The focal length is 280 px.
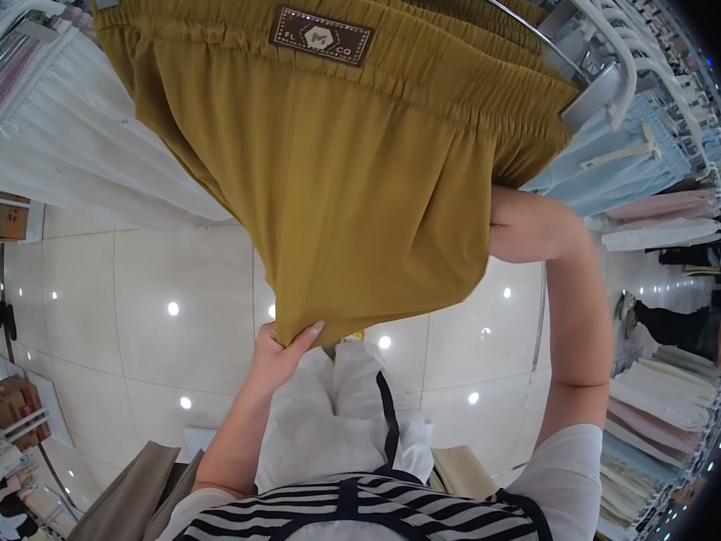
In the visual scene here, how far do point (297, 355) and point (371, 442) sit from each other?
0.849 feet

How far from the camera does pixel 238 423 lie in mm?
291

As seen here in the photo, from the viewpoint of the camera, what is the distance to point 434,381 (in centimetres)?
129.7

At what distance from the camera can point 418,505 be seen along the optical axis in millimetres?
198

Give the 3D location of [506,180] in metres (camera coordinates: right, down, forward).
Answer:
(0.121, -0.072, 0.199)

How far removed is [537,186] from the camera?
0.479 metres

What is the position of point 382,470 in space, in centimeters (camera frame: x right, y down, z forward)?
(4.7, 32.3, 37.3)

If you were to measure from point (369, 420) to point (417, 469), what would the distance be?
5.63 inches

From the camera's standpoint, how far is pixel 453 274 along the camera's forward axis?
22.4 cm

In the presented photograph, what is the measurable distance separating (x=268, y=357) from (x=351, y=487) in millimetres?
179

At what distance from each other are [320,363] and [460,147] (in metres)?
0.929

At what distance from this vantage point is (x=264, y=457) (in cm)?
43.3

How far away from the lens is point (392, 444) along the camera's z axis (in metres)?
0.440

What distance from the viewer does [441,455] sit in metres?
0.834

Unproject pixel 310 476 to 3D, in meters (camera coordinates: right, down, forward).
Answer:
(-0.070, 0.330, 0.357)

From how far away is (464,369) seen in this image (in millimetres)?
1300
